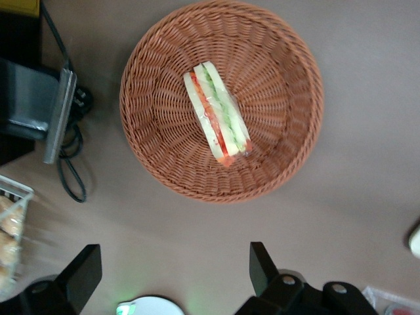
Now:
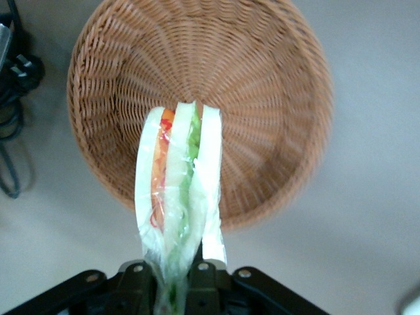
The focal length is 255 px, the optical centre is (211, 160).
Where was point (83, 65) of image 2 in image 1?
[130, 89]
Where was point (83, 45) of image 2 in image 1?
[129, 75]
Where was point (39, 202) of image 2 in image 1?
[101, 203]
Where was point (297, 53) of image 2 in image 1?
[289, 52]
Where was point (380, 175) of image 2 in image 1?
[373, 134]
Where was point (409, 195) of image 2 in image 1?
[399, 146]
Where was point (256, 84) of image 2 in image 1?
[262, 80]
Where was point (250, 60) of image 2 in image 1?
[255, 62]
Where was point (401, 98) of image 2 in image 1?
[379, 70]
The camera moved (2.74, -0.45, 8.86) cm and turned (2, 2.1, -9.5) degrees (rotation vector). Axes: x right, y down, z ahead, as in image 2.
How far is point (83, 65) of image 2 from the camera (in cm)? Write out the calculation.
Same point in image 1: (130, 89)
Lens distortion: small
Corrected for the turn = (130, 89) rotated by (-2, -2.1, 9.5) degrees = (133, 85)
Shift in x = 133 − 83 = 50 px
Pixels from centre = 133 − 211 = -78 px
Depth = (focal length × move right − pixels from centre × move ahead) ÷ shift = (255 × 2.74 − (-78) × 8.86) ÷ 50 = (698.7 − (-691.08)) ÷ 50 = 1389.78 ÷ 50 = 27.8 cm
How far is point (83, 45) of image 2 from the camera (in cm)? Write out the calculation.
Same point in image 1: (129, 75)
Lens distortion: small
Corrected for the turn = (129, 75) rotated by (-2, -2.1, 9.5) degrees = (134, 71)
Shift in x = 134 − 83 = 51 px
Pixels from centre = 134 − 211 = -77 px
Depth = (focal length × move right − pixels from centre × move ahead) ÷ shift = (255 × 2.74 − (-77) × 8.86) ÷ 51 = (698.7 − (-682.22)) ÷ 51 = 1380.92 ÷ 51 = 27.1 cm
